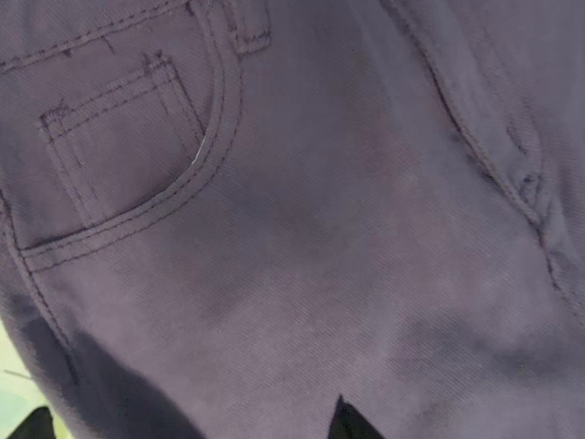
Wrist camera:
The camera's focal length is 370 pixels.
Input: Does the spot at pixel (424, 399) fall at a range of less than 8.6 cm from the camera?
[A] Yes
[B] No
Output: [B]
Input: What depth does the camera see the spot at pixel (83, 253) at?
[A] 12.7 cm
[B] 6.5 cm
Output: [A]
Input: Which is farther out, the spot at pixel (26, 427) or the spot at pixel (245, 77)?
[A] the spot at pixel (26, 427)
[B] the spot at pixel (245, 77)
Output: [B]
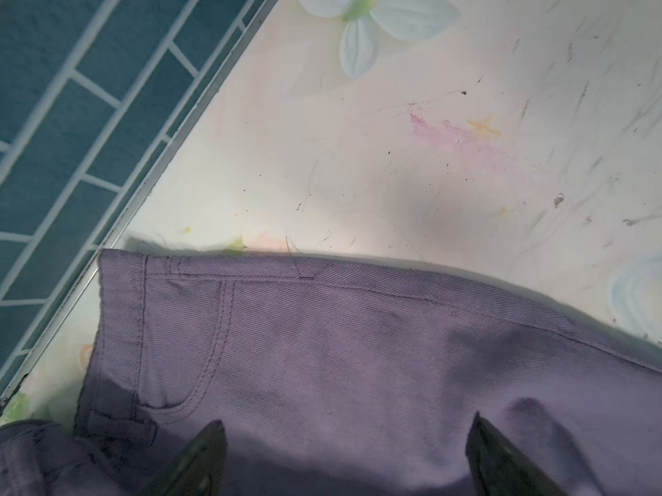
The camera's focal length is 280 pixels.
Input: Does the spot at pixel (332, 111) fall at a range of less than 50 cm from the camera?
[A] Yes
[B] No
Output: [A]
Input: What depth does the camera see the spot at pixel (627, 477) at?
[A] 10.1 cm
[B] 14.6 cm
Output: [B]
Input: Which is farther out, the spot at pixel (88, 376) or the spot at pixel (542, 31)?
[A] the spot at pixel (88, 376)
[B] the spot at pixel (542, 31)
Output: [A]
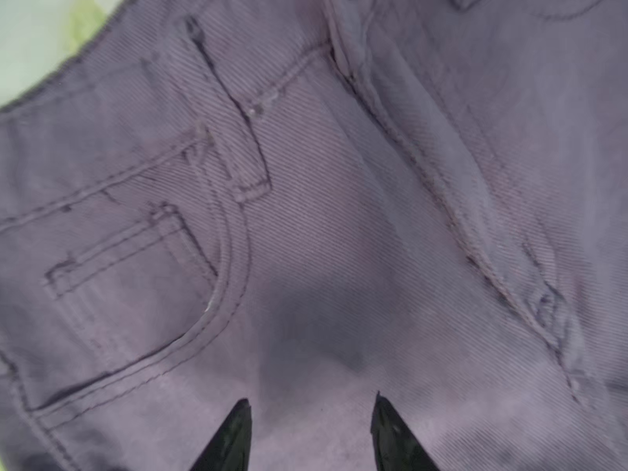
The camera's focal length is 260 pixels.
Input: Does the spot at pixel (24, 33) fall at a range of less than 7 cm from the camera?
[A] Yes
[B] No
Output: [B]
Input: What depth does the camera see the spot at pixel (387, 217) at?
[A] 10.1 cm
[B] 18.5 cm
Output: [A]
